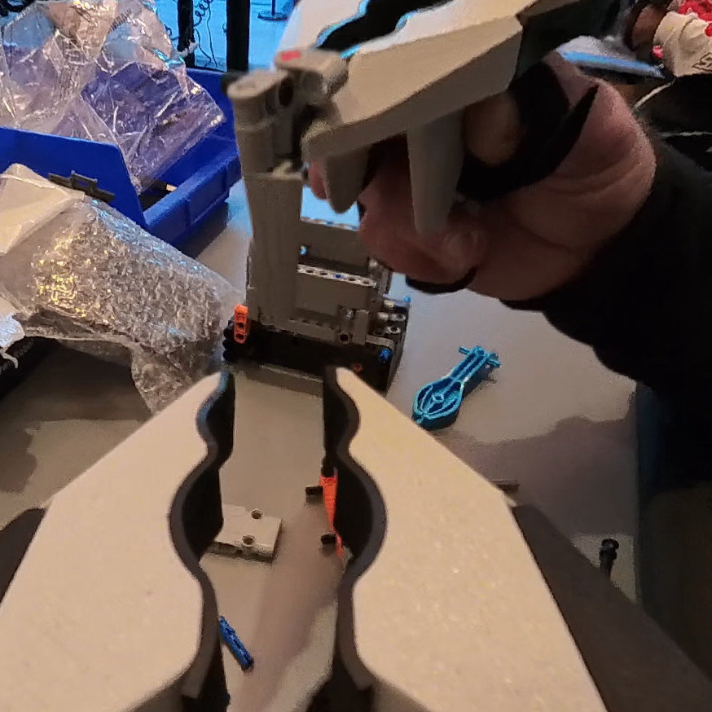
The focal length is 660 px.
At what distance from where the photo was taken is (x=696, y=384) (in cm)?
31.0

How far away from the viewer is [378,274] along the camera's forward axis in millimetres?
392

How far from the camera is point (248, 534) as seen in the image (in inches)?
11.32

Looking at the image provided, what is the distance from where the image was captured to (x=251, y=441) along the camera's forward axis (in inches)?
13.95

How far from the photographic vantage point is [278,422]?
0.37 meters

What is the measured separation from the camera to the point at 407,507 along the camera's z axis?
0.09m

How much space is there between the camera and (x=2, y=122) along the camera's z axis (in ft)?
1.49
